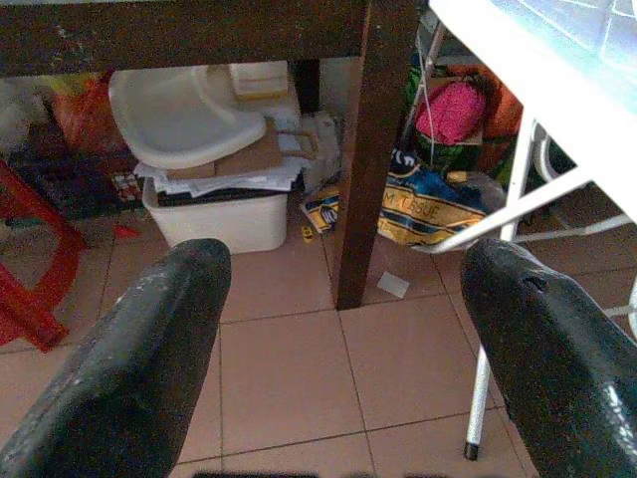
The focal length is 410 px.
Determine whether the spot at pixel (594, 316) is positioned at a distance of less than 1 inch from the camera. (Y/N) N
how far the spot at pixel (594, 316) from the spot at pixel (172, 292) 2.8 inches
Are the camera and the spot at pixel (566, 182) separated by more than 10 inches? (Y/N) Y
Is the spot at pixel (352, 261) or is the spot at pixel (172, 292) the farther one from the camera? the spot at pixel (352, 261)
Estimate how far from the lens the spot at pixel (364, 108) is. 21.0 inches
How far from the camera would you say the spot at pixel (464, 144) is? 38.5 inches
